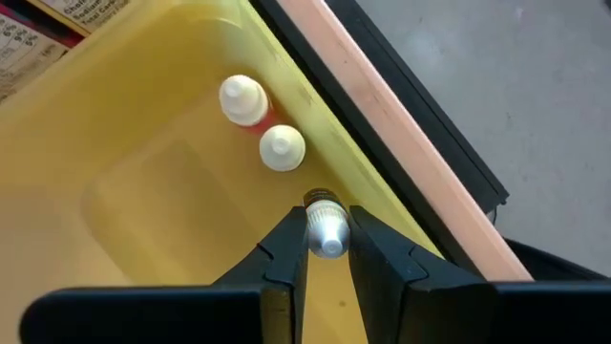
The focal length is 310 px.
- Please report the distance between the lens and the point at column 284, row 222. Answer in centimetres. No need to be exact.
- Looks like 9 cm.
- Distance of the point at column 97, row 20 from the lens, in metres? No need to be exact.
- 0.09 m, roughly.
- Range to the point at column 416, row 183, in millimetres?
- 134 mm.
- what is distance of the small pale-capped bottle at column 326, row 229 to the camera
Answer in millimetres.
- Looks like 97 mm.
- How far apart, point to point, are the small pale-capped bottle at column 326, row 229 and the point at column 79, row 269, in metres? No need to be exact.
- The distance is about 0.13 m.
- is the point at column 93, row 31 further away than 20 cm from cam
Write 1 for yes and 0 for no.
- 0
